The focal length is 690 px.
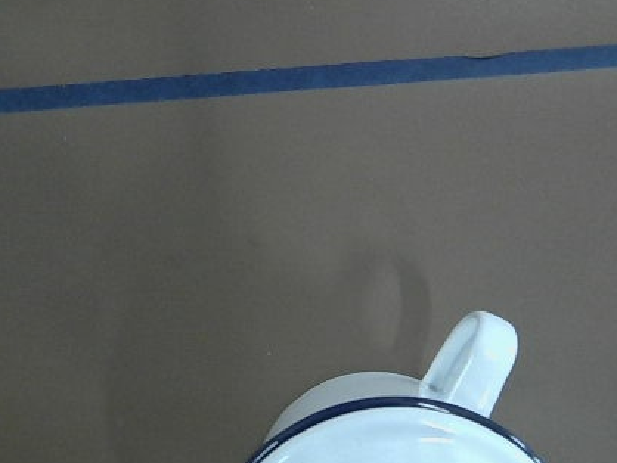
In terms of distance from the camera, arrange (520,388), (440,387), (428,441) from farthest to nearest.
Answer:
(520,388), (440,387), (428,441)

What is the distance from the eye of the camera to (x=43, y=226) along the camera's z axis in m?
0.288

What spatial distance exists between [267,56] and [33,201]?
4.43 inches

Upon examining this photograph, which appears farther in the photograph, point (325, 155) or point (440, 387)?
point (325, 155)

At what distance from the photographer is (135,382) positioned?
0.928ft

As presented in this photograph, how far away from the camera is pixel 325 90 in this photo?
0.940 ft

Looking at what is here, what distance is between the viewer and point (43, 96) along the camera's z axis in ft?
0.955

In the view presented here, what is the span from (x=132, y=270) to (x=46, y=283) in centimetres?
3.5

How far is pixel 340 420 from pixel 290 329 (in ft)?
0.347

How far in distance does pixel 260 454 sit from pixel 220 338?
3.93 inches

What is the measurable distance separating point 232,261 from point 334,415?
4.58 inches

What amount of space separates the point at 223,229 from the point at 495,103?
4.85 inches

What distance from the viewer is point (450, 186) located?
0.282 metres

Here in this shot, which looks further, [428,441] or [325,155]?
[325,155]

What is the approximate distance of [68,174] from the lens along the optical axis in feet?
0.948

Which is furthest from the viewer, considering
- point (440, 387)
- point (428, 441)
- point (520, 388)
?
point (520, 388)

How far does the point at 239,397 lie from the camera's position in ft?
0.921

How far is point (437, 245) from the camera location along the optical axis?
281mm

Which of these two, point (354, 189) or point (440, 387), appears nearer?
point (440, 387)

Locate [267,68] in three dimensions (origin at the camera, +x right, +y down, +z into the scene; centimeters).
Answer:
(-1.6, -6.7, 28.8)

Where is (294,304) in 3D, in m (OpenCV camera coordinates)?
(-0.006, 0.030, 0.282)

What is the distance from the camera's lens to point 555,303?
27.8 cm

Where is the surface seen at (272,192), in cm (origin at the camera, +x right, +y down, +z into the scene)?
(-1.5, -1.6, 28.5)
